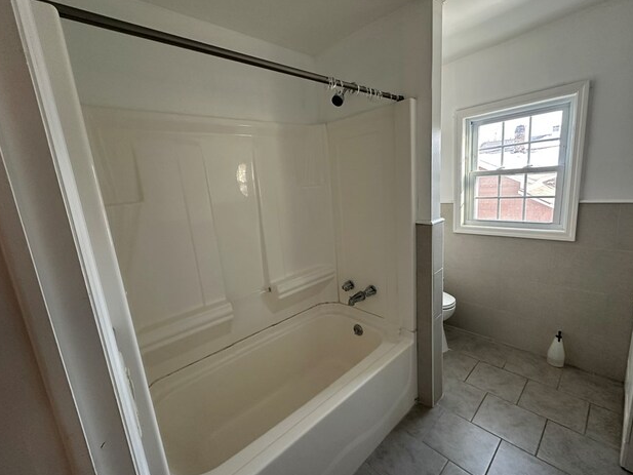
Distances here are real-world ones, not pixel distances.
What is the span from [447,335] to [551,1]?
7.78ft

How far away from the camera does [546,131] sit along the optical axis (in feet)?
5.96

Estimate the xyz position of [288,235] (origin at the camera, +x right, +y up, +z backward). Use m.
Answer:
(-0.18, 0.02, -1.75)

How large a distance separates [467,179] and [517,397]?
160cm

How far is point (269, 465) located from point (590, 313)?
2.18 metres

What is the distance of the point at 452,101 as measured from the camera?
210cm

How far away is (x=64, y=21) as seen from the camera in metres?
1.05

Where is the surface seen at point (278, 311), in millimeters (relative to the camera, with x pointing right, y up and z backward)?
(-259, -502, -1797)

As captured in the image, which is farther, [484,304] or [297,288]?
[484,304]

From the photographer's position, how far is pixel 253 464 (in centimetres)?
92

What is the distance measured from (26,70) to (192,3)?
4.44 ft

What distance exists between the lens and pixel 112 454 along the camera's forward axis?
0.33 meters

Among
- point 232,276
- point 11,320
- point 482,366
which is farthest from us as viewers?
point 482,366

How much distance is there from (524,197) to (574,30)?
103 cm

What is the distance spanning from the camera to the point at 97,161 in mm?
1099

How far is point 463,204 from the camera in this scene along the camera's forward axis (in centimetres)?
223

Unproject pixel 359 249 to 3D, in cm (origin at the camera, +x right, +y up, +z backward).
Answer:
(29, -8, -179)

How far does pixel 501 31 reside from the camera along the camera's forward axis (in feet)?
5.54

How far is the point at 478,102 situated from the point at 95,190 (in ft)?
7.92

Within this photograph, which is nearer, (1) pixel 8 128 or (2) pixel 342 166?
(1) pixel 8 128

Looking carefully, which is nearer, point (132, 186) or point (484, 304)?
point (132, 186)

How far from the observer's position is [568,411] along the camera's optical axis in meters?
1.54

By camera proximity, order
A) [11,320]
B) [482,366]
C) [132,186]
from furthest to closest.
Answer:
[482,366] → [132,186] → [11,320]
